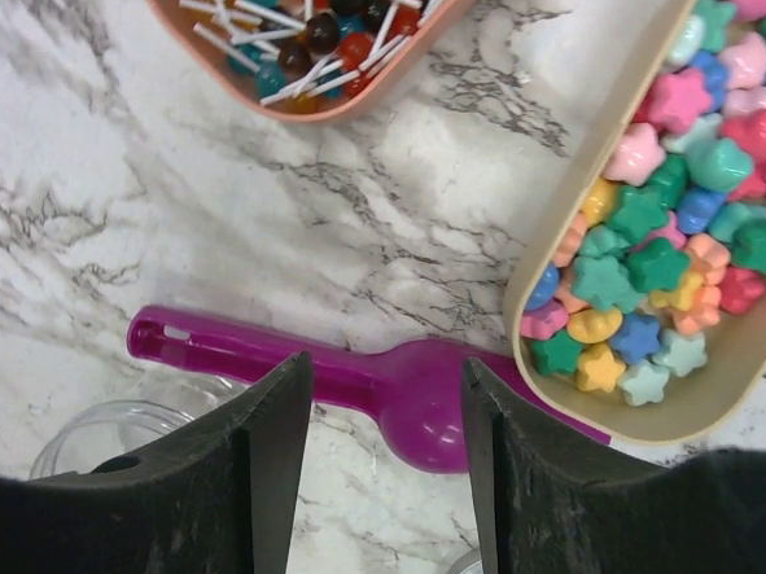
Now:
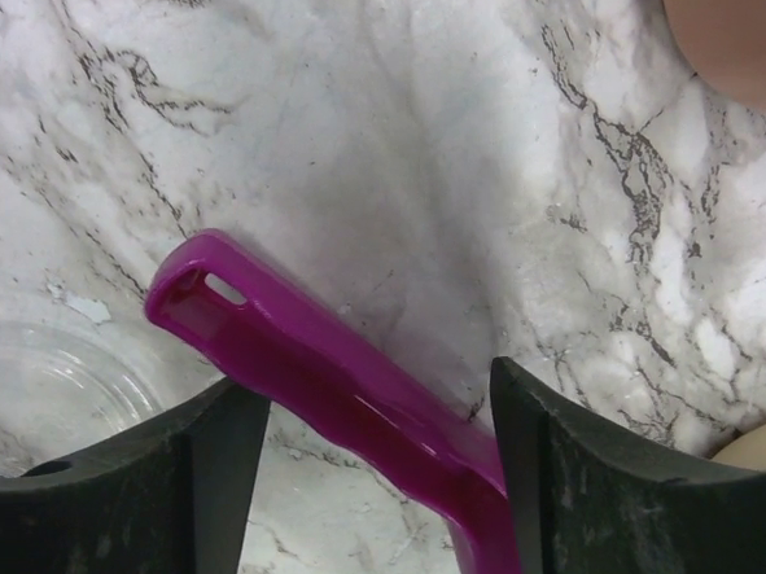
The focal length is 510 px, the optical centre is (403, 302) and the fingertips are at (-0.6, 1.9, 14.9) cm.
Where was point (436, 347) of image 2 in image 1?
[301, 325]
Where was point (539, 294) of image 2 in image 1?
[332, 267]
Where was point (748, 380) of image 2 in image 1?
[492, 246]
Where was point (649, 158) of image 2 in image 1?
[332, 169]
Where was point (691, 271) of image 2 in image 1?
[402, 207]
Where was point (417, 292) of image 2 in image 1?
[272, 301]
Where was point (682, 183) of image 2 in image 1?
[358, 170]
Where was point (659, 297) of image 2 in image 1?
[396, 231]
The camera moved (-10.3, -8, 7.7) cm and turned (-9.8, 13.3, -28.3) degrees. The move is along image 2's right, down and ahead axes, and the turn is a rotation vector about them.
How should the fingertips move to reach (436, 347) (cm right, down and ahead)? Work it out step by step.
In image 1: (301, 325)
Lens distortion: small
Without the rotation = (301, 325) rotated by (9.8, -13.3, 28.3) degrees = (195, 152)
Shift in x = 195 - 436 = -241 px
Pixels from centre = 195 - 403 = -208 px
Depth = (focal length × move right - pixels from centre × move ahead) / shift = (510 × (-10.3) - (-208) × 7.7) / (-241) = (-5253 - (-1601.6)) / (-241) = -3651.4 / (-241) = 15.2 cm
Right of the camera = (x - centre x) × depth / focal length = (436 - 403) × 15.2 / 510 = 1.0 cm
Down from the camera = (y - centre y) × depth / focal length = (347 - 302) × 15.2 / 510 = 1.3 cm
Offset = (right, down, depth) - fingertips = (1.0, 1.3, 15.2) - (-0.6, 1.9, 14.9) = (1.6, -0.6, 0.3) cm
Between the fingers? maybe
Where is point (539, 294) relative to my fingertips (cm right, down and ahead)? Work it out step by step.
In image 1: (332, 267)
Lens distortion: small
Without the rotation = (332, 267) rotated by (9.8, -13.3, 28.3) degrees = (256, 113)
Shift in x = 256 - 539 = -283 px
Pixels from centre = 256 - 403 = -147 px
Depth = (focal length × move right - pixels from centre × move ahead) / shift = (510 × (-10.3) - (-147) × 7.7) / (-283) = (-5253 - (-1131.9)) / (-283) = -4121.1 / (-283) = 14.6 cm
Right of the camera = (x - centre x) × depth / focal length = (539 - 403) × 14.6 / 510 = 3.9 cm
Down from the camera = (y - centre y) × depth / focal length = (294 - 302) × 14.6 / 510 = -0.2 cm
Offset = (right, down, depth) - fingertips = (3.9, -0.2, 14.6) - (-0.6, 1.9, 14.9) = (4.5, -2.1, -0.3) cm
Between the fingers? maybe
